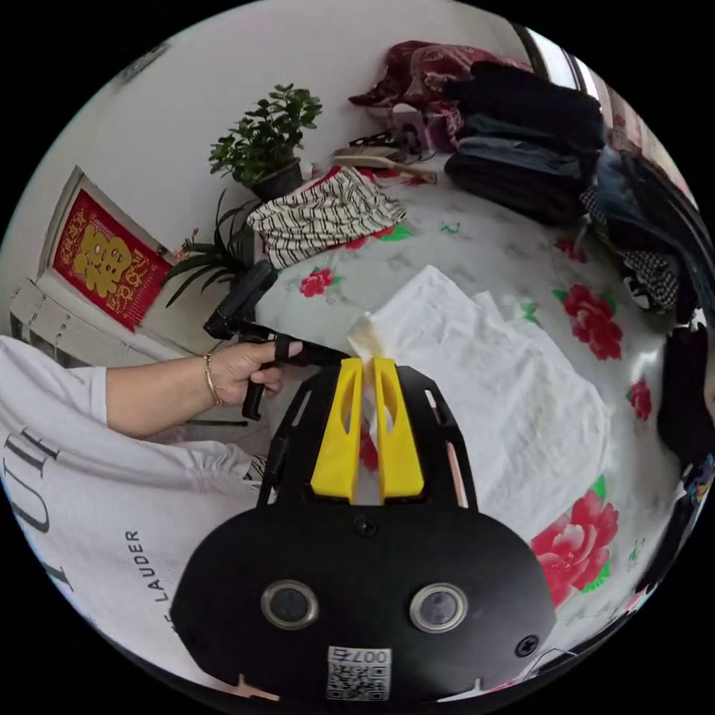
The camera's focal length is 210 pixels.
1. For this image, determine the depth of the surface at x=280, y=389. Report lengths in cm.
The depth of the surface at x=280, y=389 is 27.3cm.
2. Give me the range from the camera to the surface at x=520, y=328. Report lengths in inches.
The distance between the lens and the surface at x=520, y=328 is 8.6in.
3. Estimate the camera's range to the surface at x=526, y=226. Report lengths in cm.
The z-distance from the camera to the surface at x=526, y=226 is 27.1cm.
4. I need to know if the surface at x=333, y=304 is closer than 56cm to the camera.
Yes
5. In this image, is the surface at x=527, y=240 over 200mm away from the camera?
Yes
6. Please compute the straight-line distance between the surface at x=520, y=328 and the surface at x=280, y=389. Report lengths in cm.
The distance from the surface at x=520, y=328 to the surface at x=280, y=389 is 32.7cm.
